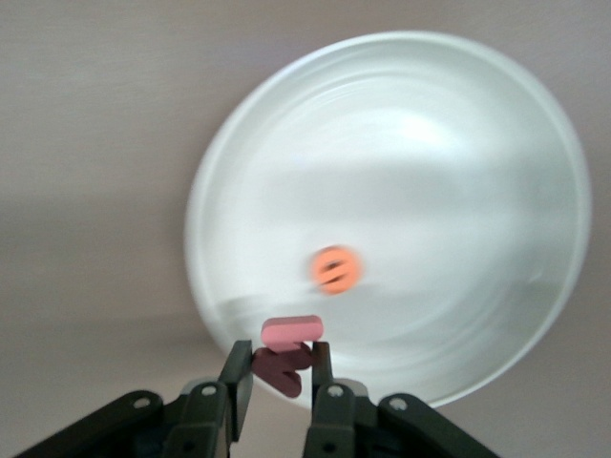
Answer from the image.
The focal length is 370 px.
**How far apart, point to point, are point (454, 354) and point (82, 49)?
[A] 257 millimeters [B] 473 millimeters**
[A]

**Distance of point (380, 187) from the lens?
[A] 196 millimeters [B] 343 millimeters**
[A]

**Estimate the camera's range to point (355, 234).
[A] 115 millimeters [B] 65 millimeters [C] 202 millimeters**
[C]

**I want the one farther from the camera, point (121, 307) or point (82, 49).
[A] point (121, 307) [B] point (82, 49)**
[A]

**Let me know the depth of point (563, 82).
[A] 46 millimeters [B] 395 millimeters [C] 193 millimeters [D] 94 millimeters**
[C]

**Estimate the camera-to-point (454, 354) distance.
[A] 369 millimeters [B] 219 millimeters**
[B]

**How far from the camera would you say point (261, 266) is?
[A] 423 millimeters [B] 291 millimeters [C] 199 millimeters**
[C]

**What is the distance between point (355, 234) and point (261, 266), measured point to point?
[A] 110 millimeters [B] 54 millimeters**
[B]

